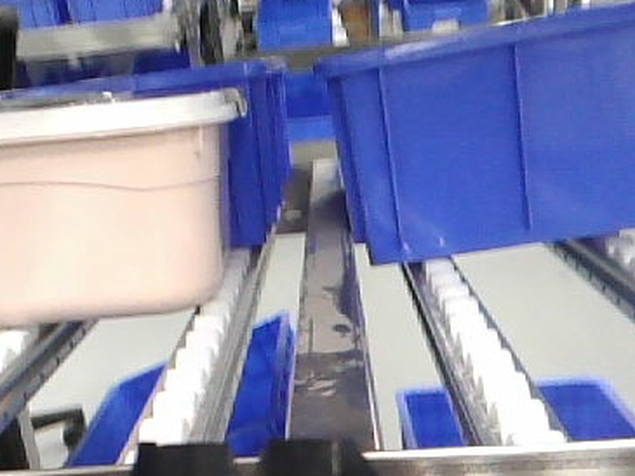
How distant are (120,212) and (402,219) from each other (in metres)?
0.24

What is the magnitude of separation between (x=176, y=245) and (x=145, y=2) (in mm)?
1941

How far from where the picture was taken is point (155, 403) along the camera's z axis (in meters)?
0.45

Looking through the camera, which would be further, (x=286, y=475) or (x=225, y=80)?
(x=225, y=80)

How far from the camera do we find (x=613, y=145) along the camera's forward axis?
0.67 meters

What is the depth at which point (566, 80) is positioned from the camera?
65.9cm

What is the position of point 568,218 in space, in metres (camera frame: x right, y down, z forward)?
(0.192, -0.015, 0.692)

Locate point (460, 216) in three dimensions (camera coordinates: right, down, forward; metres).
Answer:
(0.110, -0.017, 0.691)

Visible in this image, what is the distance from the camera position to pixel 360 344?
0.45 metres

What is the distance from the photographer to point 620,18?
639 mm

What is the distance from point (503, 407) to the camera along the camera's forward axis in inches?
15.68

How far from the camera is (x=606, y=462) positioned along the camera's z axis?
0.32 meters

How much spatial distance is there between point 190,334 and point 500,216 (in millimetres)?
277

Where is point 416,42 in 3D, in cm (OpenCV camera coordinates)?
(7.1, -14.3, 64.7)

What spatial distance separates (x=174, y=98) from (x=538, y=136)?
0.944ft

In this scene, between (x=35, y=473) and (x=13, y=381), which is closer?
(x=35, y=473)

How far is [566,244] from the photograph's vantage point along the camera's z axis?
786 mm

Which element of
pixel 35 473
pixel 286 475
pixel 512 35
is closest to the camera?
pixel 286 475

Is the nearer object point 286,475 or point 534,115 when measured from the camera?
point 286,475

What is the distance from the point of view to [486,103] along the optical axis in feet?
2.17

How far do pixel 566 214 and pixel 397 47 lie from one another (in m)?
0.18

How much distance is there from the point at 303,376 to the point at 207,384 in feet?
0.30

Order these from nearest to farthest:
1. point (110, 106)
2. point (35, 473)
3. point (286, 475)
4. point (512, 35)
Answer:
point (286, 475), point (35, 473), point (110, 106), point (512, 35)
